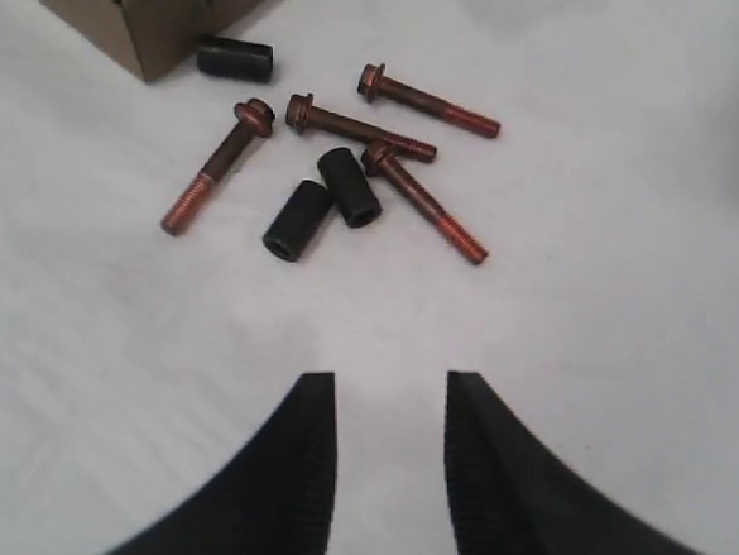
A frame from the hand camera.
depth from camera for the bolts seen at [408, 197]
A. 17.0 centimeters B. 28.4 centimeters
B.
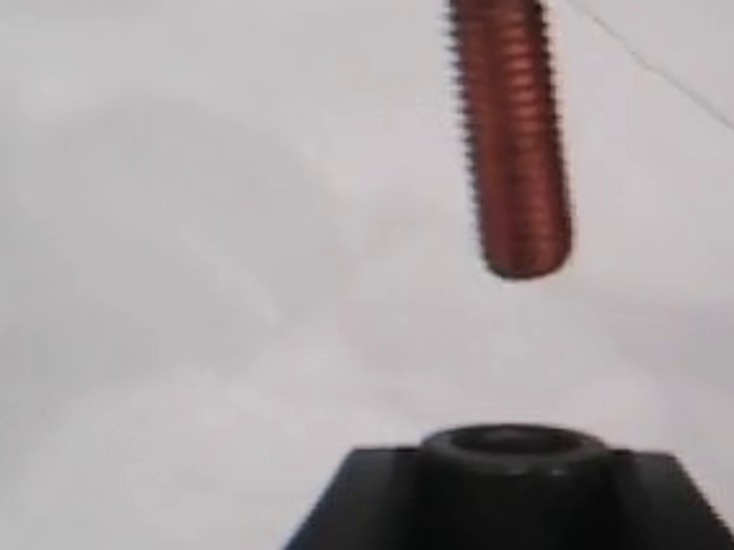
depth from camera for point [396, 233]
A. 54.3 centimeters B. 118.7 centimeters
A.
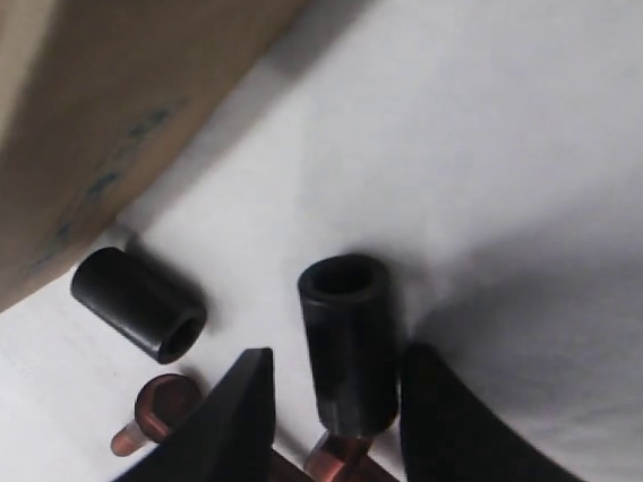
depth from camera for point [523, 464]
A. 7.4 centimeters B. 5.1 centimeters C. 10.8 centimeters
A.
